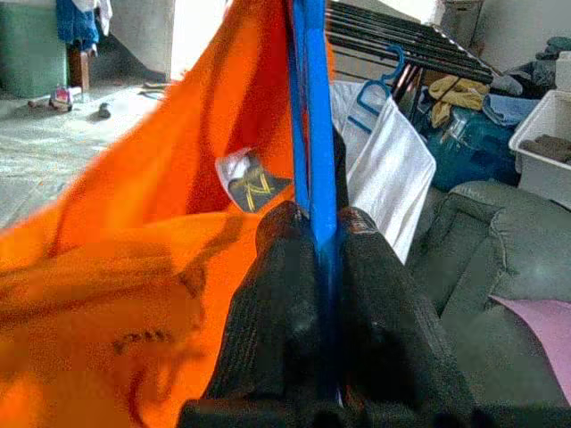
How far away does the spot at (540, 169) sit from the point where this was shot, in mm? Leave out the unit. Answer: 1007
How far away does the spot at (293, 108) sit from the point where this was shot, in mm? Leave out the unit. Answer: 136
How far away does the spot at (512, 193) sit from the point where this was shot, in mm? Leave out the unit. Answer: 986
How far away does the spot at (388, 113) sit from the point where this was shot, in mm? Leave out the unit. Answer: 756
How far away does the spot at (552, 111) sit from the point where this was shot, in mm? Leave out the unit. Answer: 1060
How far away does the spot at (325, 394) sit from the point where this was shot, in mm? Leave out the unit. Answer: 64
Determine the distance from the spot at (388, 113) to the spot at (352, 226). [mm] Leave out the unit. Answer: 732
